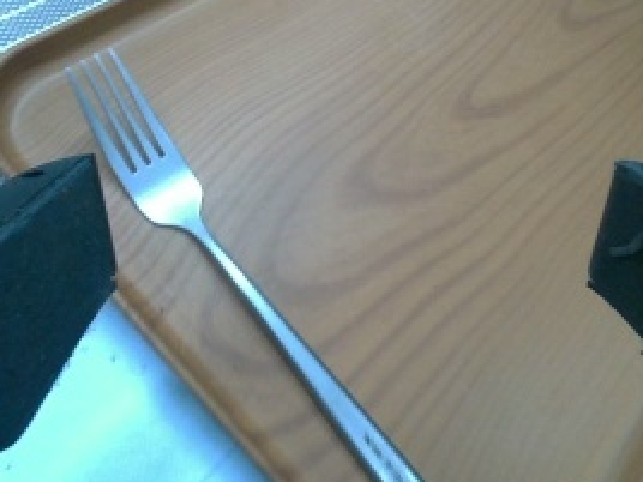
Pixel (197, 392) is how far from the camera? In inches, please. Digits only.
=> 6.3
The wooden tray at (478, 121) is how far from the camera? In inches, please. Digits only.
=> 9.4
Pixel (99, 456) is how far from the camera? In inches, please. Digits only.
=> 6.2
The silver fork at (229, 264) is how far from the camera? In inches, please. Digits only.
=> 7.1
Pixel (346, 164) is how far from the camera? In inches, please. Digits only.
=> 8.3
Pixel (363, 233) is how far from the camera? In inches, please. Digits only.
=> 7.9
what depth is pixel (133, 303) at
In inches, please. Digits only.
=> 6.7
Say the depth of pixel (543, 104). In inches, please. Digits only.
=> 10.0
